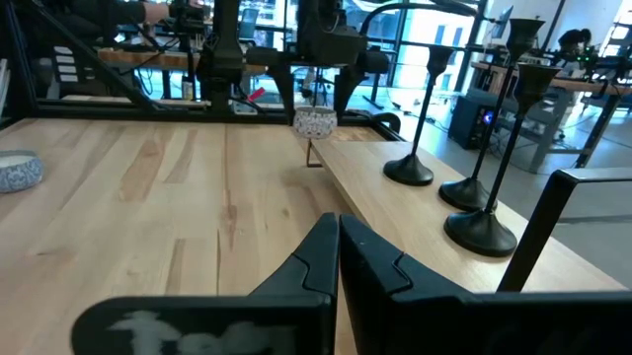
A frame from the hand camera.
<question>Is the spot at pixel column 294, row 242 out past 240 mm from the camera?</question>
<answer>Yes.</answer>
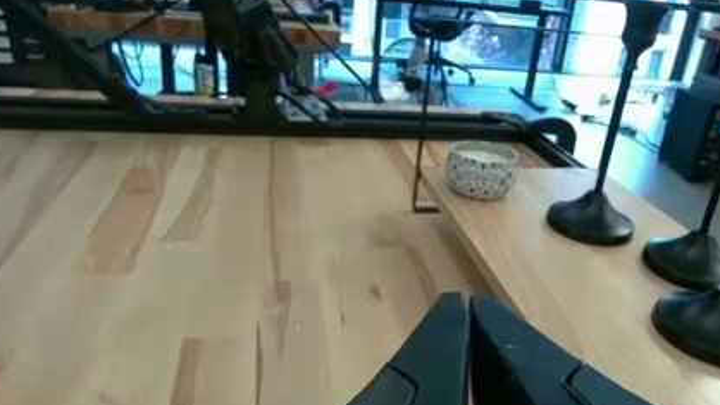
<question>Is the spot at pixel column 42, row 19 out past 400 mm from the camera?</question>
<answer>Yes.</answer>
